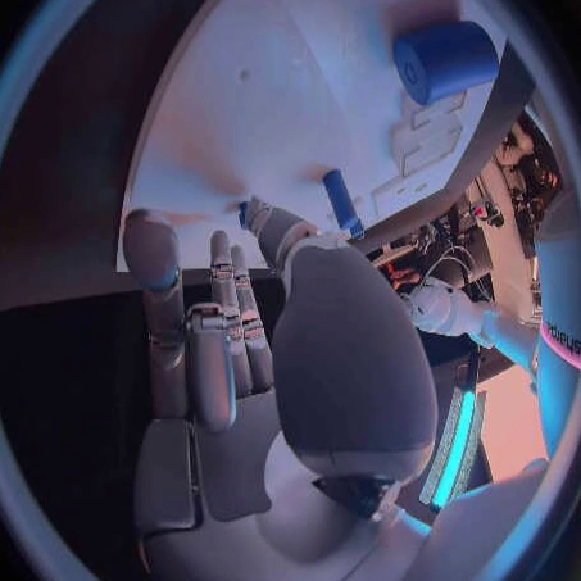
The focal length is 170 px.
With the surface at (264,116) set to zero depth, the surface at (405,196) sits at 15.4 centimetres.
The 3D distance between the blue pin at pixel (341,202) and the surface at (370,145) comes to 5.5 centimetres.
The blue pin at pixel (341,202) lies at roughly 12.3 centimetres from the camera.
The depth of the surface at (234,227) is 16.3 centimetres.
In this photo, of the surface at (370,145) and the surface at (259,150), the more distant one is the surface at (370,145).
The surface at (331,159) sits 12.7 centimetres from the camera.
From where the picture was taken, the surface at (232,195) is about 12.3 centimetres away.
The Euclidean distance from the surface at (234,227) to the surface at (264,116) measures 10.0 centimetres.
